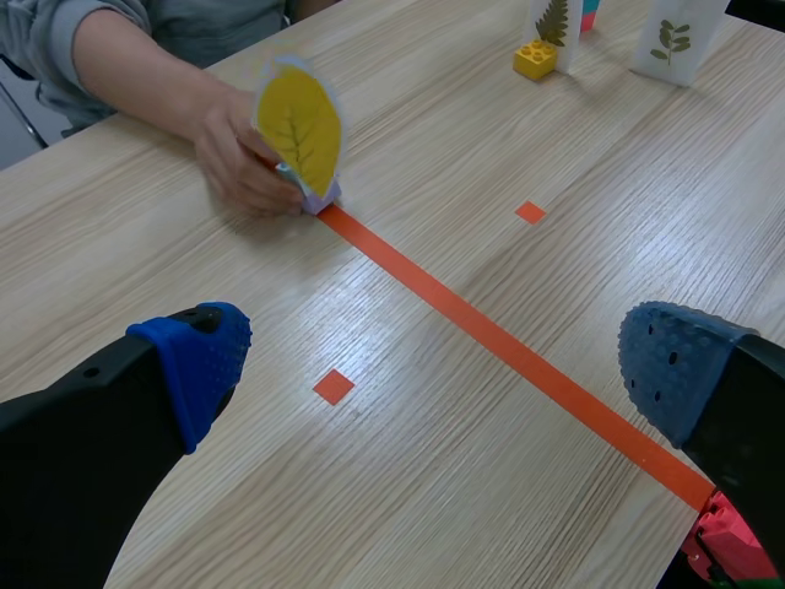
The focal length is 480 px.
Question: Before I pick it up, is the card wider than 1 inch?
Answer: yes

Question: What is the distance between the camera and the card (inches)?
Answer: It's about 12.4 inches away.

